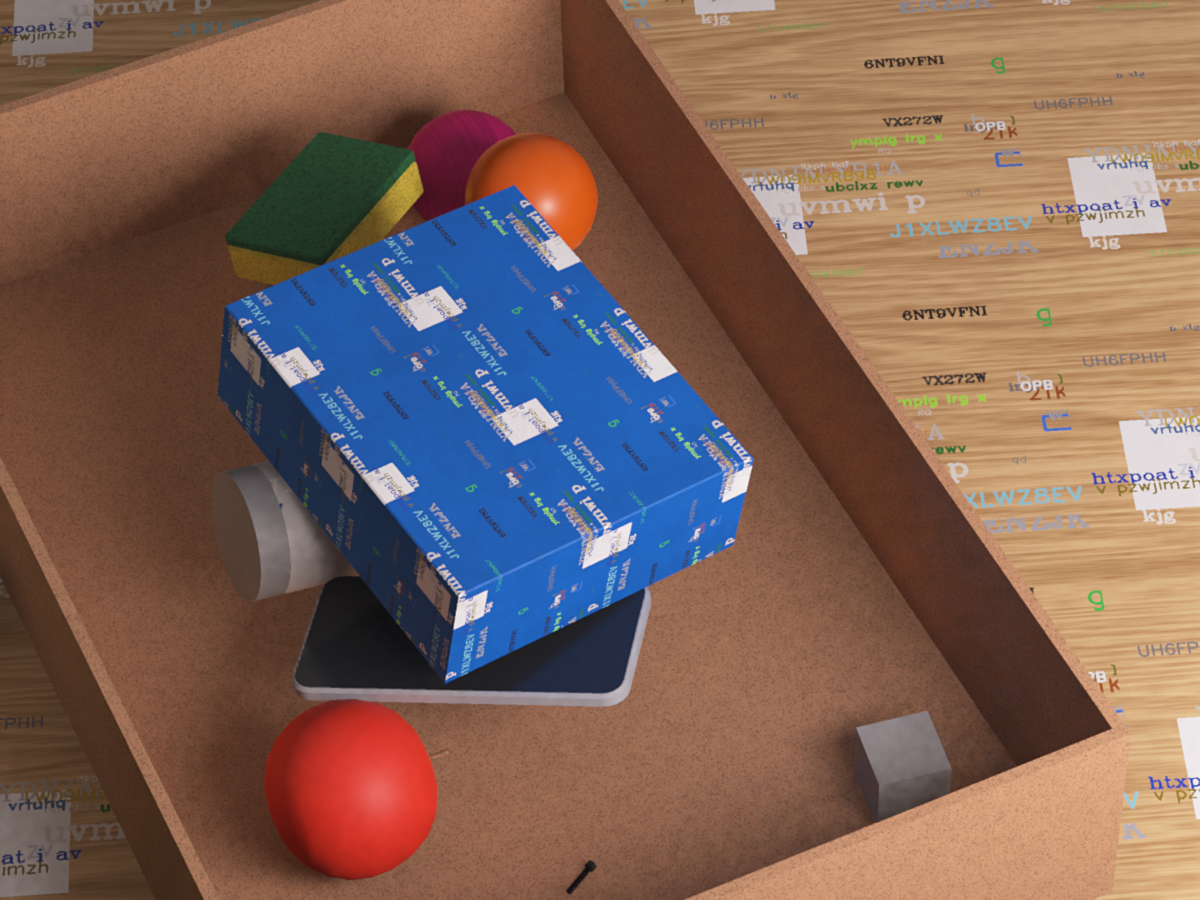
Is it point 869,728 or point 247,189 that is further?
point 247,189

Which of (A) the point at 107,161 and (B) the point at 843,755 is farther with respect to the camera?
(A) the point at 107,161

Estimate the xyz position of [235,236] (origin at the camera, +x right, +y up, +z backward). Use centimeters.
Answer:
(-18.2, 10.7, -205.7)

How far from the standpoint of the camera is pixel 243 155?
218.3 centimetres

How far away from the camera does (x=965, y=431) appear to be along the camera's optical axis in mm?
2089

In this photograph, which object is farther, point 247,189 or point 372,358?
point 247,189

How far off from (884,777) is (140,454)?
43.7 cm

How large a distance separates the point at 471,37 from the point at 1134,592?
0.47 meters

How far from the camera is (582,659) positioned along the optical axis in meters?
1.88

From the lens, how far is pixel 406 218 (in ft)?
7.20

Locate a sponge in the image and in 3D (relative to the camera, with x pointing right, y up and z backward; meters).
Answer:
(324, 207), at (-0.138, 0.122, -2.062)

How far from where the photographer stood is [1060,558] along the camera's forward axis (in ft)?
6.67

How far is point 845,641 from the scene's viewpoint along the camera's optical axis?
1997 mm

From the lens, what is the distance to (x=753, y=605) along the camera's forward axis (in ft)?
6.61

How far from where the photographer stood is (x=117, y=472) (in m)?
2.08

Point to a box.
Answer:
[481,430]

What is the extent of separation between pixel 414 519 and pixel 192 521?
9.95 inches

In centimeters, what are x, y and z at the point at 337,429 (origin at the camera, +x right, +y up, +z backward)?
(-11.9, 0.9, -186.5)

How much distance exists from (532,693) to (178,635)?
0.22 metres
